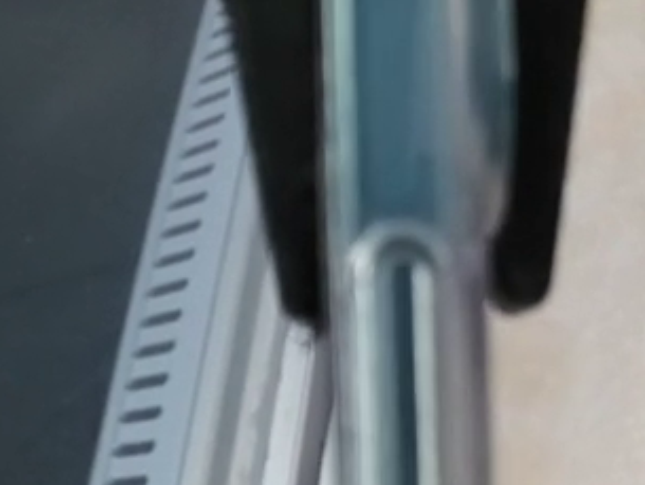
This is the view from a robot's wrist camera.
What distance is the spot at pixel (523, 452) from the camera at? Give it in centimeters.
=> Approximately 23.8 centimeters.
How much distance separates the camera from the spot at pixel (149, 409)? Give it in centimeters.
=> Its depth is about 32.0 centimeters.
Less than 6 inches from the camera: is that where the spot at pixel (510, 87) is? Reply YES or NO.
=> YES.
